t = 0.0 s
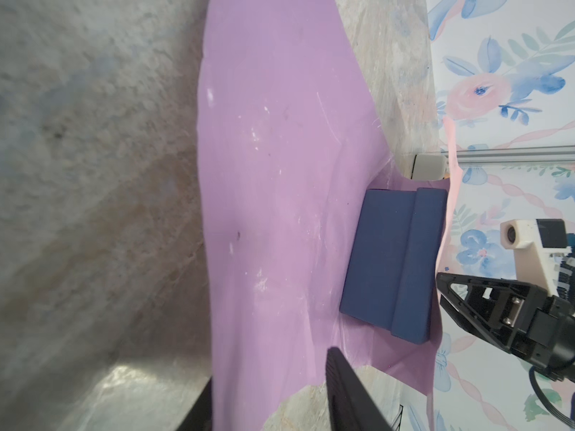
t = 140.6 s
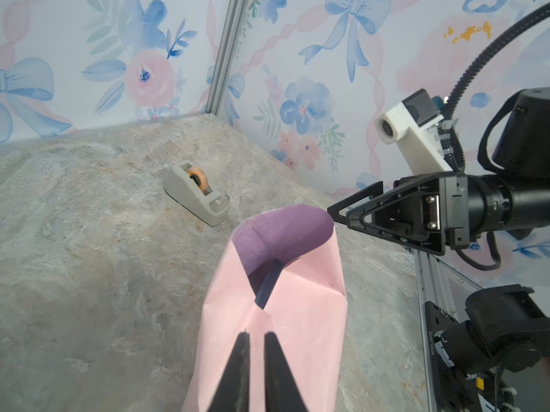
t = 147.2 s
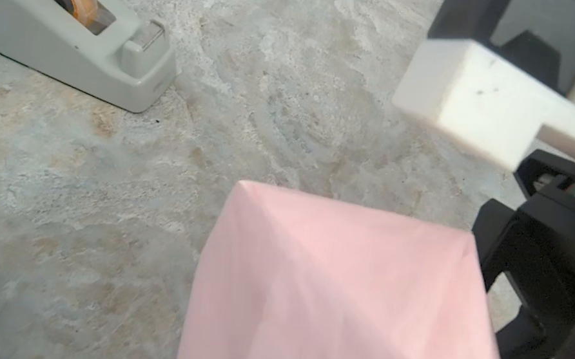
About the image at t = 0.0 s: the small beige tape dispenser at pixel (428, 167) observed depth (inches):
17
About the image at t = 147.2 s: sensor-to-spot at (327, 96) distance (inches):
14
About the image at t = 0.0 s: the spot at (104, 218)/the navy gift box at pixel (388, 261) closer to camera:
spot at (104, 218)
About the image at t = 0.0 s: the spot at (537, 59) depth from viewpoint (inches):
19
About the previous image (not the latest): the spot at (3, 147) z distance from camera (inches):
13
